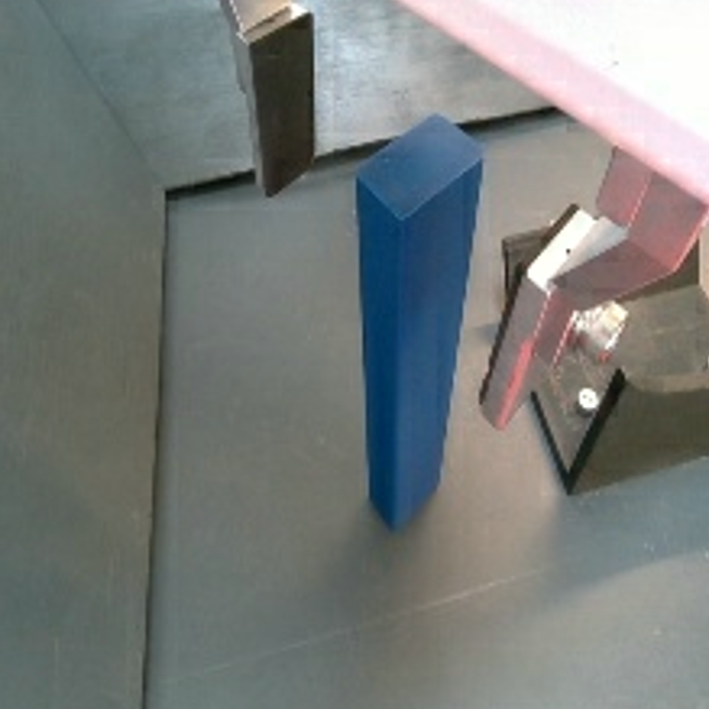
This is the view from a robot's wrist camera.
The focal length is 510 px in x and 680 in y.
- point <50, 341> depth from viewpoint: 25 centimeters
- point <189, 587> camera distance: 24 centimeters
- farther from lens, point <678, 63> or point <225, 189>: point <225, 189>
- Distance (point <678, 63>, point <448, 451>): 21 centimeters
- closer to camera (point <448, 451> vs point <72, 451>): point <72, 451>
